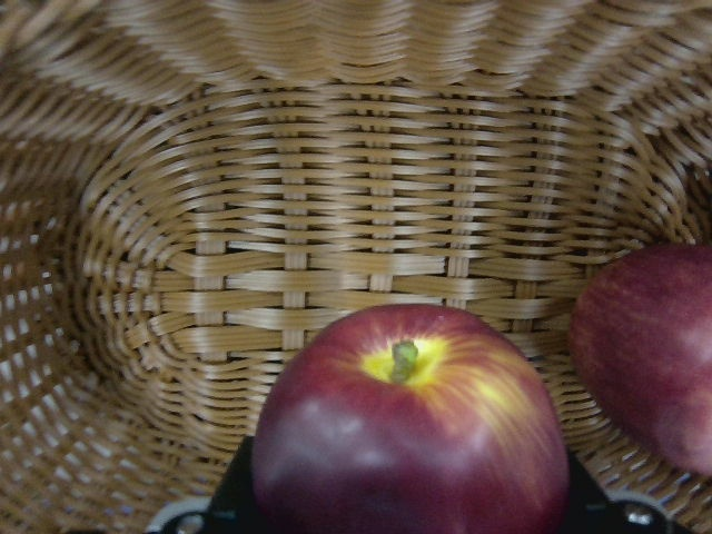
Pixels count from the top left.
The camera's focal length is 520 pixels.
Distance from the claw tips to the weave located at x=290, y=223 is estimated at 9.5 cm.
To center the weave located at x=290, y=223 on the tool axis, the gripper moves 3.9 cm left and 7.1 cm up.
